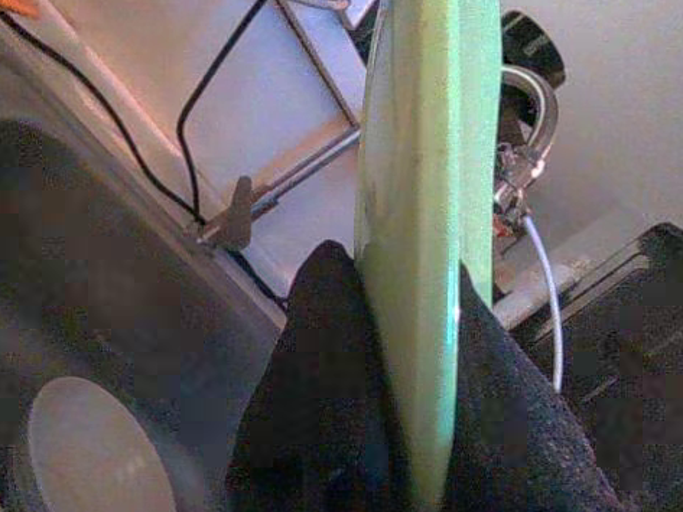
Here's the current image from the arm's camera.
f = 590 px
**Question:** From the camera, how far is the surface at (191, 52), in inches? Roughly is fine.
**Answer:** 20

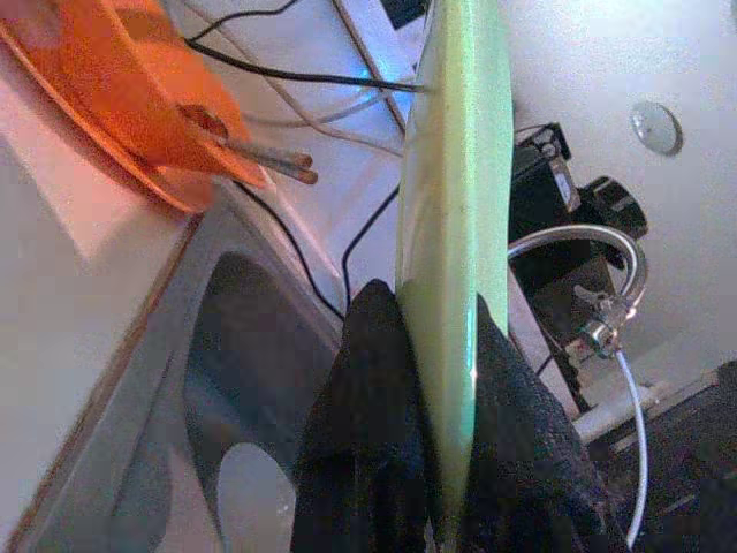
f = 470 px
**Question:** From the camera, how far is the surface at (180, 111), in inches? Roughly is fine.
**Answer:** 10

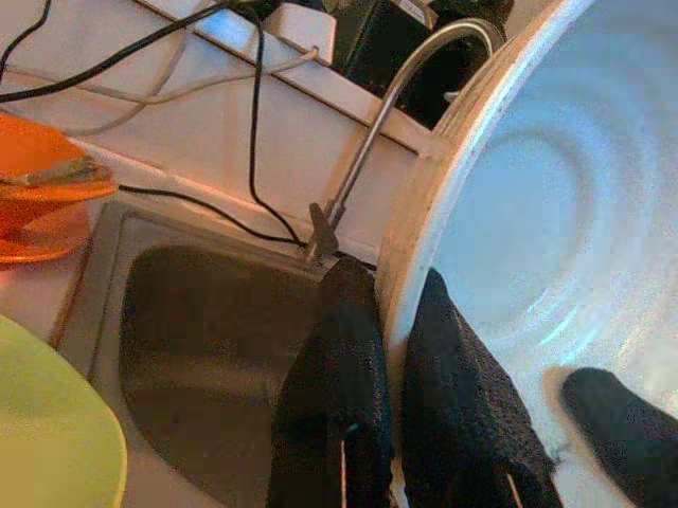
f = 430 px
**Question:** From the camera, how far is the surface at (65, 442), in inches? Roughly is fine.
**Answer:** 7

